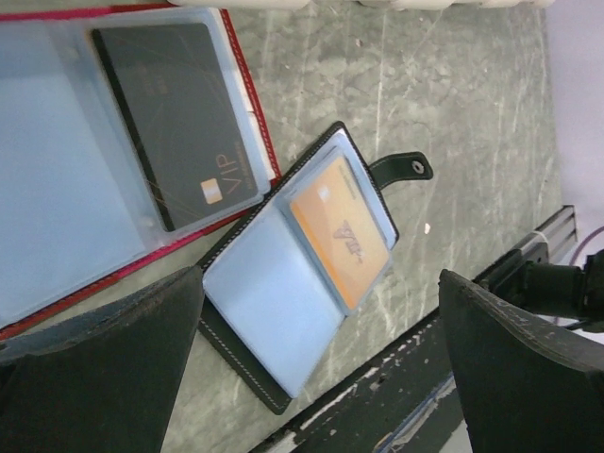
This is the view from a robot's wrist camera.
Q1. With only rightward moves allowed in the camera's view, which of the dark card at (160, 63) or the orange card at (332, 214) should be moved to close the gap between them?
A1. the dark card

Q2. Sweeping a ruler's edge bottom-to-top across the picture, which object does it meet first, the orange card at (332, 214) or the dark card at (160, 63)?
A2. the orange card

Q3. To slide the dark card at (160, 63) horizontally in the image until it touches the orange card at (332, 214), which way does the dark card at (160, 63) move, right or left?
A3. right

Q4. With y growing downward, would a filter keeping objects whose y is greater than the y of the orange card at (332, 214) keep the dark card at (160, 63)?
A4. no

